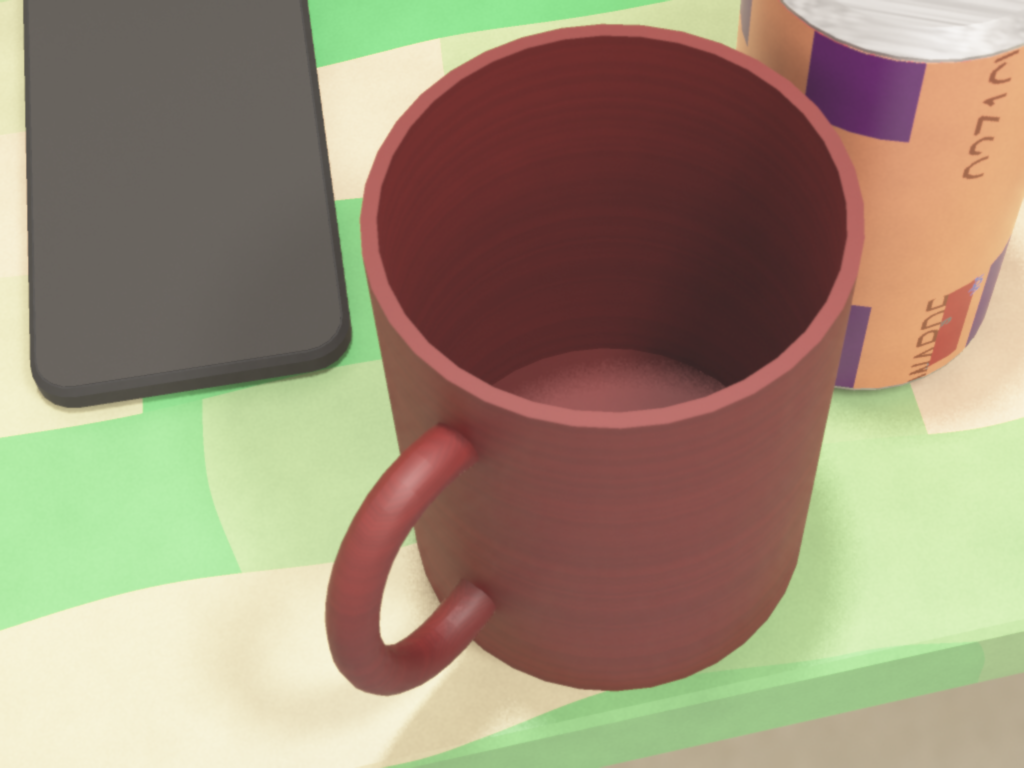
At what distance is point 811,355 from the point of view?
0.30 metres

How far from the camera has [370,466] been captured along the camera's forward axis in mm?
422

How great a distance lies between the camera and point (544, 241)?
1.285ft

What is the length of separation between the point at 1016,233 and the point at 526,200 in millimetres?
142

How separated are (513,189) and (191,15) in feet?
0.52

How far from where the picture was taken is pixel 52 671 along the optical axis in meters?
0.40

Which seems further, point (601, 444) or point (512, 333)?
point (512, 333)

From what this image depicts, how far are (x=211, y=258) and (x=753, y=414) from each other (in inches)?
7.33

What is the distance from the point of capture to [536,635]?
0.37 m

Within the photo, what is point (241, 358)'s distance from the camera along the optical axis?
0.43 m

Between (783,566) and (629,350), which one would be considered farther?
(629,350)

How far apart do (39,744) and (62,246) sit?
0.418ft

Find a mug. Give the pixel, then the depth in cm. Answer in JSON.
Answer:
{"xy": [599, 295], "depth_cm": 41.3}

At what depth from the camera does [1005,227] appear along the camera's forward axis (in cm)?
38.8

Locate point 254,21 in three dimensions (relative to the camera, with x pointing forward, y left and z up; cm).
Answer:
(48.7, 6.9, 9.8)

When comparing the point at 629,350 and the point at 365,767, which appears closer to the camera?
the point at 365,767

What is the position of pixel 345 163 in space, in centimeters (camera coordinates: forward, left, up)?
(47.0, 4.3, 5.7)

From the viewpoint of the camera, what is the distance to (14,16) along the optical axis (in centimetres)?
50.3
